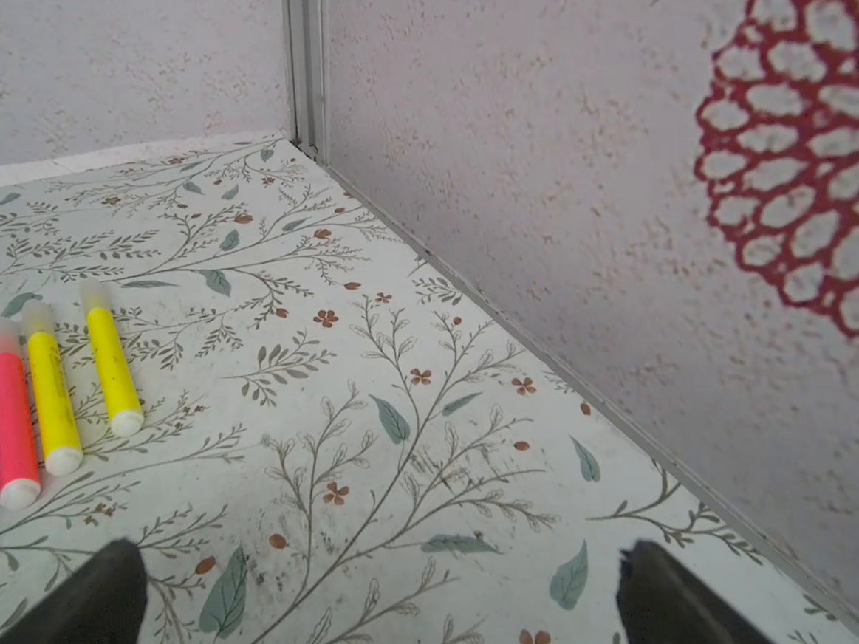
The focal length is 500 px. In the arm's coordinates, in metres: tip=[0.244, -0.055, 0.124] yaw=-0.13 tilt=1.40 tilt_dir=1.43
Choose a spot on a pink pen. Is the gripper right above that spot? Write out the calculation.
Pink pen: pixel (18, 473)
Spot straight below the gripper: below the image
Gap right in the image ≈ -0.165 m
Gap up in the image ≈ 0.091 m
Image right, in the arm's axes = (cos(yaw), sin(yaw)) = (cos(-0.13), sin(-0.13)) = (0.992, -0.130)
Image up, in the arm's axes = (-sin(yaw), cos(yaw)) = (0.130, 0.992)
Move = gap right × image right + gap up × image up = -0.165 × (0.992, -0.130) + 0.091 × (0.130, 0.992) = (-0.152, 0.112) m
Target = tip + move = (0.244, -0.055) + (-0.152, 0.112) = (0.092, 0.057) m
Length of the move = √((-0.152)² + 0.112²) = 0.189 m
Lined up (within 0.02 m)? 0.189 ≥ 0.02, so no
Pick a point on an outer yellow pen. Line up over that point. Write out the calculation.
Outer yellow pen: pixel (121, 399)
Spot straight below the gripper: below the image
Gap right in the image ≈ -0.135 m
Gap up in the image ≈ 0.133 m
Image right, in the arm's axes = (cos(yaw), sin(yaw)) = (cos(-0.13), sin(-0.13)) = (0.992, -0.130)
Image up, in the arm's axes = (-sin(yaw), cos(yaw)) = (0.130, 0.992)
Move = gap right × image right + gap up × image up = -0.135 × (0.992, -0.130) + 0.133 × (0.130, 0.992) = (-0.117, 0.149) m
Target = tip + move = (0.244, -0.055) + (-0.117, 0.149) = (0.127, 0.094) m
Length of the move = √((-0.117)² + 0.149²) = 0.189 m
Lined up to begin with (within 0.02 m)? 0.189 ≥ 0.02, so no
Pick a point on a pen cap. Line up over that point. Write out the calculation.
Pen cap: pixel (38, 320)
Spot straight below the gripper: below the image
Gap right in the image ≈ -0.221 m
Gap up in the image ≈ 0.204 m
Image right, in the arm's axes = (cos(yaw), sin(yaw)) = (cos(-0.13), sin(-0.13)) = (0.992, -0.130)
Image up, in the arm's axes = (-sin(yaw), cos(yaw)) = (0.130, 0.992)
Move = gap right × image right + gap up × image up = -0.221 × (0.992, -0.130) + 0.204 × (0.130, 0.992) = (-0.193, 0.231) m
Target = tip + move = (0.244, -0.055) + (-0.193, 0.231) = (0.051, 0.176) m
Length of the move = √((-0.193)² + 0.231²) = 0.301 m
Lined up to begin with (within 0.02 m)? 0.301 ≥ 0.02, so no
